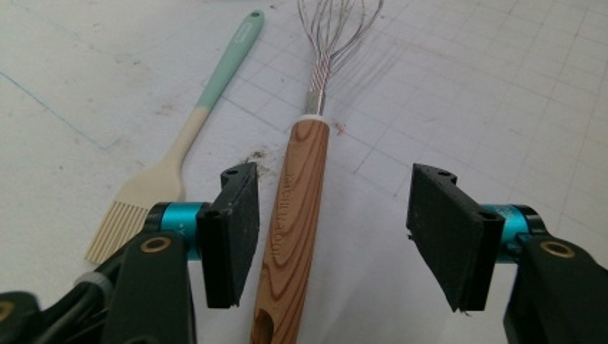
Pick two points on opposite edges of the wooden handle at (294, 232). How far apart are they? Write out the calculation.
True span: about 1.9 cm
Edge pixels: (270, 229), (314, 236)
Apparent span = sqrt((314 - 270)^2 + (236 - 229)^2) = 45 px
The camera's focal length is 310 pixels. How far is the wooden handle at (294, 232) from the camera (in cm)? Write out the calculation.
Depth = focal length * true span / apparent span = 310 * 1.9 / 45 = 13.1 cm
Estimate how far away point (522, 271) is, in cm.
6.6
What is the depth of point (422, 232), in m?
0.095
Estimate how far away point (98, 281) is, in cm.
6.5
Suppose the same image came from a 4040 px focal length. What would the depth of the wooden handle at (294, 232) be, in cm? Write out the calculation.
Depth = focal length * true span / apparent span = 4040 * 1.9 / 45 = 170.6 cm
